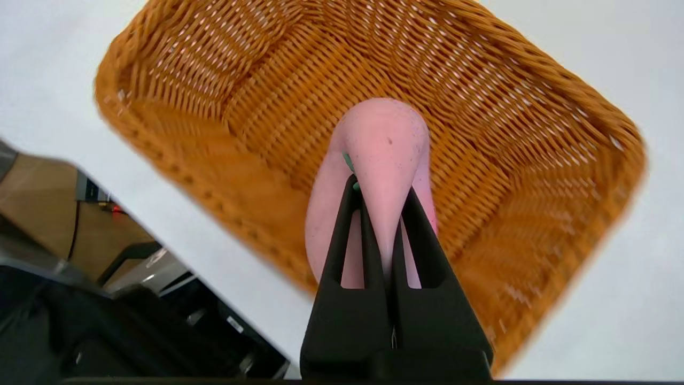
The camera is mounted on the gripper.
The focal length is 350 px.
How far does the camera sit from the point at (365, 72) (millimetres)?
about 292 millimetres
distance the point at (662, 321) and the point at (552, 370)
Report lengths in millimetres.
about 100 millimetres
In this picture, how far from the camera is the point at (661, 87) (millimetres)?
about 315 millimetres
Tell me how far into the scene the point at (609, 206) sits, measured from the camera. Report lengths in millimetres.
about 192 millimetres
